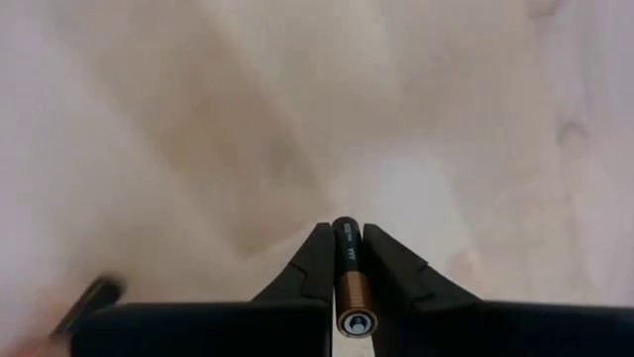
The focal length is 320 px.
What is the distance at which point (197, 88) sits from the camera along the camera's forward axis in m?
0.105

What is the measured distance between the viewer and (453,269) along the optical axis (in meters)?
0.147

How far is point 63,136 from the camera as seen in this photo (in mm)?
108

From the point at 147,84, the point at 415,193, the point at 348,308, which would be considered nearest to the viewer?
the point at 348,308

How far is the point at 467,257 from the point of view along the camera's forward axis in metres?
0.145

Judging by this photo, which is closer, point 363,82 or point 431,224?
point 363,82

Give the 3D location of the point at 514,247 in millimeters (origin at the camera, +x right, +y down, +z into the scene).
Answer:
(89, 31, 145)

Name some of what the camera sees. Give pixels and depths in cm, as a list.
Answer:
- copper-and-black battery [347,278]: 8.4 cm

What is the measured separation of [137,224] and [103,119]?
41 mm

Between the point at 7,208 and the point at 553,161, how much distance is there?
0.688 feet

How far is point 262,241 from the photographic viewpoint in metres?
0.131

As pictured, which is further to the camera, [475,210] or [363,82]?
[475,210]

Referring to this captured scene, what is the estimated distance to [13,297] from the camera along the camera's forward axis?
13.1 centimetres

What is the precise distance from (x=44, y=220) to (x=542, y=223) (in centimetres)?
20.4

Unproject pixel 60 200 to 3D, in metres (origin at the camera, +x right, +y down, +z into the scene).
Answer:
(-0.095, 0.008, 0.116)

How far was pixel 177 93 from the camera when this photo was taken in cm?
10.5

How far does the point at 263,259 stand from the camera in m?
0.135

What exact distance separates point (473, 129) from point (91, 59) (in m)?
0.132
